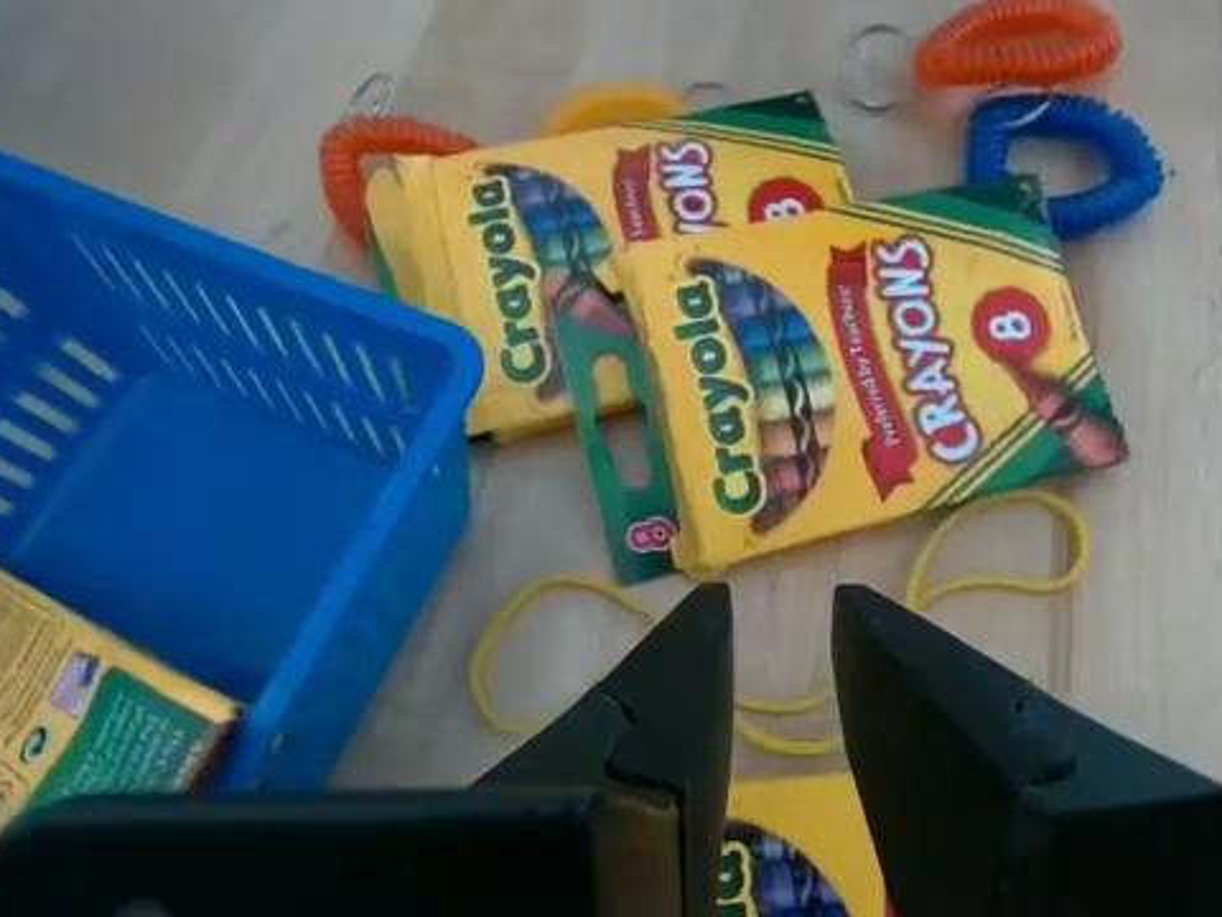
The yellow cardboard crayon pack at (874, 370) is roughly 0.067 m across.
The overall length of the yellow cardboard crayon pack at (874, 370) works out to 0.094 m.
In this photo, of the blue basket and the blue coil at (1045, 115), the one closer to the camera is the blue basket.
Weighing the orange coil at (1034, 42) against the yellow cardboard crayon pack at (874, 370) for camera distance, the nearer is the yellow cardboard crayon pack.
